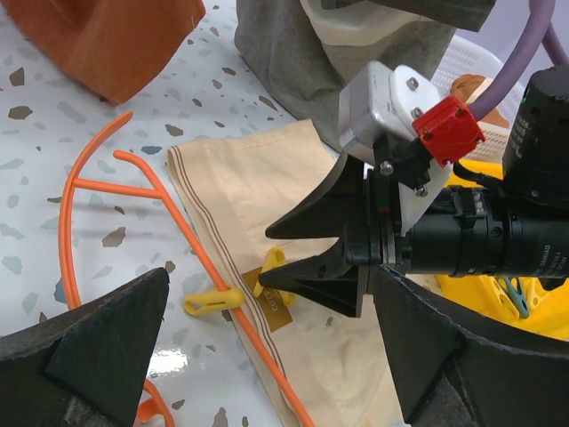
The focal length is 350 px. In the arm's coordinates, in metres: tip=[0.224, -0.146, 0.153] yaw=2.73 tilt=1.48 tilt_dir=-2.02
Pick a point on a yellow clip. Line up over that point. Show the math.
Yellow clip: at (198, 304)
Going straight down, the gripper lands at: (197, 356)
Offset right in the picture ≈ -0.007 m
Offset up in the picture ≈ 0.034 m
Picture right, in the arm's axes = (cos(yaw), sin(yaw)) = (cos(2.73), sin(2.73)) = (-0.916, 0.400)
Picture up, in the arm's axes = (-sin(yaw), cos(yaw)) = (-0.400, -0.916)
Move = offset right × picture right + offset up × picture up = -0.007 × (-0.916, 0.400) + 0.034 × (-0.400, -0.916) = (-0.007, -0.034) m
New position = tip + move = (0.224, -0.146) + (-0.007, -0.034) = (0.217, -0.180) m
Length of the move = √((-0.007)² + (-0.034)²) = 0.035 m
Already lined up (within 0.02 m)? 0.035 ≥ 0.02, so no
